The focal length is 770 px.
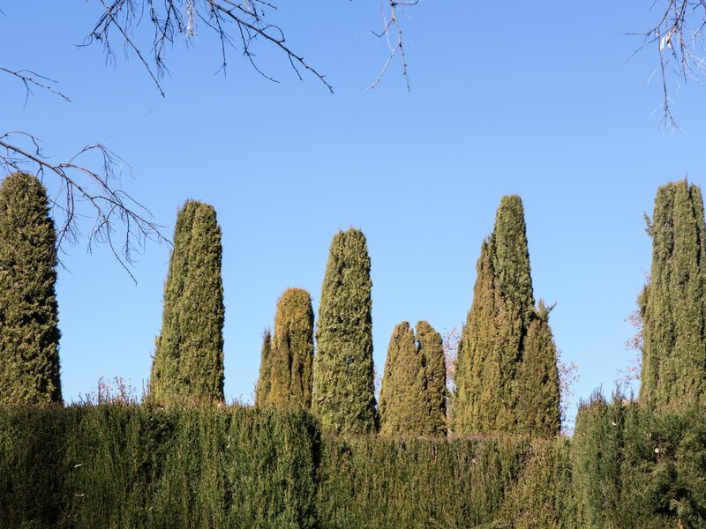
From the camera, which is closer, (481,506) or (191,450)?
(191,450)

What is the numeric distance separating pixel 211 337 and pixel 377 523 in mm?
5733

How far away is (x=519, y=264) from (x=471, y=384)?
2.82 metres

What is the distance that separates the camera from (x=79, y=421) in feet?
29.5

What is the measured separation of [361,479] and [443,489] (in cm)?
127

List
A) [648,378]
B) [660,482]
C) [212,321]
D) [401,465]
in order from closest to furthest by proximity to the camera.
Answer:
[660,482] < [401,465] < [212,321] < [648,378]

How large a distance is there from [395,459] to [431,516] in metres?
0.98

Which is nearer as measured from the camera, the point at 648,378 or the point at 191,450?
the point at 191,450

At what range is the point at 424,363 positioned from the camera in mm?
18422

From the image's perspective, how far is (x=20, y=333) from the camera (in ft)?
40.1

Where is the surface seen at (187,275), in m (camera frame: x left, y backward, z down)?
(3.36, -15.69, 0.23)

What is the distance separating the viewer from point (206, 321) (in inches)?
606

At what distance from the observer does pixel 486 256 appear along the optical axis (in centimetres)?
1708

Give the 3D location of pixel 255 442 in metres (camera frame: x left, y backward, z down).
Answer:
(1.18, -9.32, 2.14)

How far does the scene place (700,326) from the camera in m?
17.9

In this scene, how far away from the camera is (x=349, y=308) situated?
16501 millimetres

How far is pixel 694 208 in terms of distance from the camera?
18.6 metres

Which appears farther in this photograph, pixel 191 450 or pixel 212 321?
pixel 212 321

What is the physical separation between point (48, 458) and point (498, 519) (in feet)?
21.2

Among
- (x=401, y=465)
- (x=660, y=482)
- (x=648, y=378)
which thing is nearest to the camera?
(x=660, y=482)

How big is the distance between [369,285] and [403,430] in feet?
11.7

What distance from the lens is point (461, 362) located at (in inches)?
699

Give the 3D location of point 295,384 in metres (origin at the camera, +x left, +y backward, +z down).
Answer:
(1.40, -18.76, 2.92)
